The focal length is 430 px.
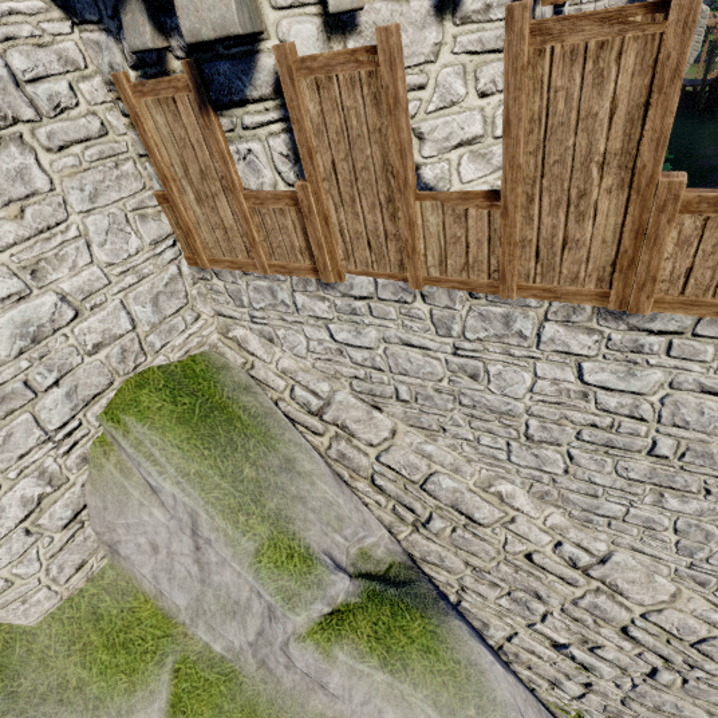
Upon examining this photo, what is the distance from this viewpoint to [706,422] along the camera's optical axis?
3.92 meters

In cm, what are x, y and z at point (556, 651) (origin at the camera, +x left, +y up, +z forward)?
(-354, -522, 744)

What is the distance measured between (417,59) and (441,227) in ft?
5.74

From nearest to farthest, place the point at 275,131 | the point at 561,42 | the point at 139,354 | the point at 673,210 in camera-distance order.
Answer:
the point at 561,42, the point at 673,210, the point at 275,131, the point at 139,354

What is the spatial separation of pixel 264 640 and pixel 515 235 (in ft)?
17.2

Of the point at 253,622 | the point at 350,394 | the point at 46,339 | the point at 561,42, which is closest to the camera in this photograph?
the point at 561,42

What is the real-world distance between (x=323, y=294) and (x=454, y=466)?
10.1 ft

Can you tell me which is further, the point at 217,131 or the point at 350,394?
the point at 350,394

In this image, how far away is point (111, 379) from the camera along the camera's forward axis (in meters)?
5.38

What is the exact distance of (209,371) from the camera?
629cm

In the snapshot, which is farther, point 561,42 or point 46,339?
point 46,339

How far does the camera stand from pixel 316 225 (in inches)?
177

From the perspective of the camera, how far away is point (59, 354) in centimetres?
483

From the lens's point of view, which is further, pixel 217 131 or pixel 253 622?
pixel 253 622

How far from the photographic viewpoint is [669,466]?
445 cm

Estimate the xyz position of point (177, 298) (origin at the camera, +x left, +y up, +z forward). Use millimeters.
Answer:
(2438, 825, 5983)

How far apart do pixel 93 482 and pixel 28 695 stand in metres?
2.31

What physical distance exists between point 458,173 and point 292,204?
199 cm

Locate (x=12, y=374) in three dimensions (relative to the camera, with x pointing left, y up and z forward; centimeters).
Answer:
(342, -15, 449)

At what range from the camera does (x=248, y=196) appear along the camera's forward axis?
475 cm

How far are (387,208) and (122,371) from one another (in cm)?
382

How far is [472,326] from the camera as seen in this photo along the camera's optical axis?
4.50m

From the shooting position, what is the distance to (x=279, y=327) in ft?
19.9
